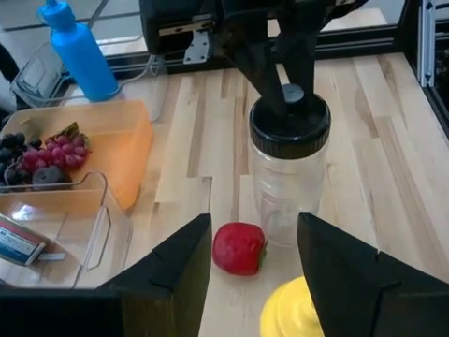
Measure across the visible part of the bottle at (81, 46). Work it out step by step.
True size ~ 7.0 cm
Edge pixels: (61, 59), (94, 39)
Size in pixels = sqrt((94 - 61)**2 + (59 - 39)**2) = 39 px
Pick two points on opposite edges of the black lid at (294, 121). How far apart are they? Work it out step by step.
True size ~ 6.4 cm
Edge pixels: (250, 121), (330, 121)
Size in pixels = 330 - 250 = 80 px
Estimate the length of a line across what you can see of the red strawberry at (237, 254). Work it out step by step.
True size ~ 5.9 cm
Edge pixels: (234, 273), (244, 223)
Size in pixels = sqrt((244 - 234)**2 + (273 - 223)**2) = 51 px
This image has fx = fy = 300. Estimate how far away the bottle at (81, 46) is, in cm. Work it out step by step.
Distance from the camera = focal length * true size / size in pixels = 300 * 7.0 / 39 = 53.8 cm
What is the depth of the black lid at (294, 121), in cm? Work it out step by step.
Distance from the camera = focal length * true size / size in pixels = 300 * 6.4 / 80 = 24.0 cm
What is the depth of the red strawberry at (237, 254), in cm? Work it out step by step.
Distance from the camera = focal length * true size / size in pixels = 300 * 5.9 / 51 = 34.7 cm
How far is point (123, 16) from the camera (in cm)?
276.7
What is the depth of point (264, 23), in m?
0.212
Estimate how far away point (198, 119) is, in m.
0.564
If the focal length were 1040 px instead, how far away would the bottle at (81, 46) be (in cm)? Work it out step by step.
Distance from the camera = focal length * true size / size in pixels = 1040 * 7.0 / 39 = 186.7 cm
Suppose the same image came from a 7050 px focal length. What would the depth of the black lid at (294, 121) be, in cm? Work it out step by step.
Distance from the camera = focal length * true size / size in pixels = 7050 * 6.4 / 80 = 564.0 cm
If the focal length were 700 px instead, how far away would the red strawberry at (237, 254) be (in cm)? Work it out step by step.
Distance from the camera = focal length * true size / size in pixels = 700 * 5.9 / 51 = 81.0 cm
